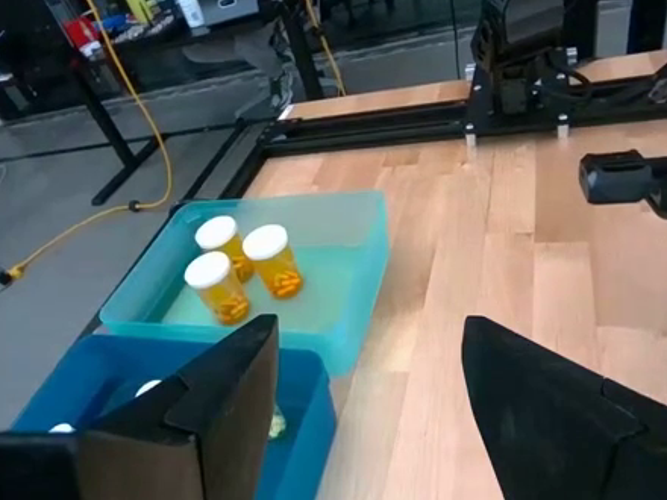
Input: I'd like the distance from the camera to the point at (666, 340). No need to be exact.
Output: around 0.36 meters
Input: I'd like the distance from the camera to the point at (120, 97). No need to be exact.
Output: around 4.07 meters
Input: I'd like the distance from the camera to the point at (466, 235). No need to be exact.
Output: around 0.51 meters
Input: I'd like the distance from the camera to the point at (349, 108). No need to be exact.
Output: around 0.80 meters
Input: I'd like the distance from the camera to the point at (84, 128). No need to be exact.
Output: around 4.10 meters
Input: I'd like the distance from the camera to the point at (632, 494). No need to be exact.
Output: around 0.06 meters
